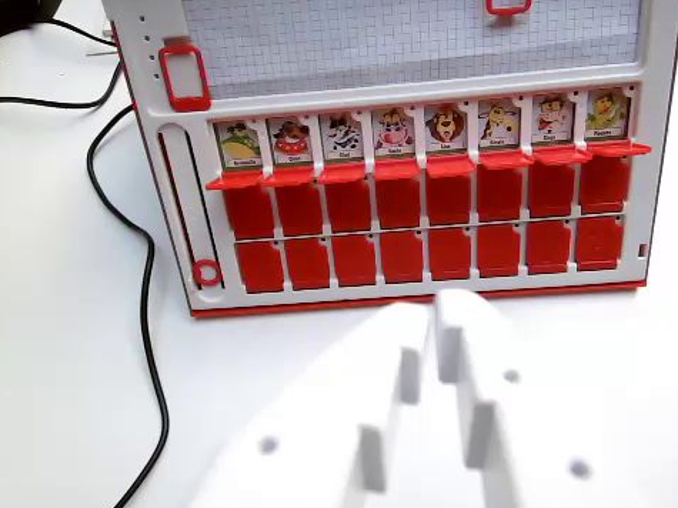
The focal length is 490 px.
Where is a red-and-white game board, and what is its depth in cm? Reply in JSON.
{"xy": [404, 130], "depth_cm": 29.8}
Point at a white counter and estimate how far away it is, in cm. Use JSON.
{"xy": [33, 401], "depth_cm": 32.9}
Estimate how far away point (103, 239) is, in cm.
37.6
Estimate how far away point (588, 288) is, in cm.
33.7
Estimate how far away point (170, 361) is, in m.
0.335
